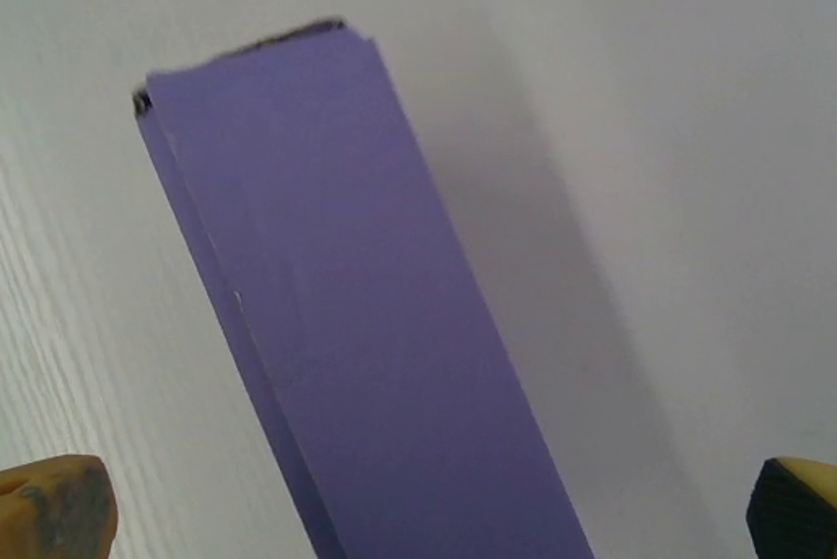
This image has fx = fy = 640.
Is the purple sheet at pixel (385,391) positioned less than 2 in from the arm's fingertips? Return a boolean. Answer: true
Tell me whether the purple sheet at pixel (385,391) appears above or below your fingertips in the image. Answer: above
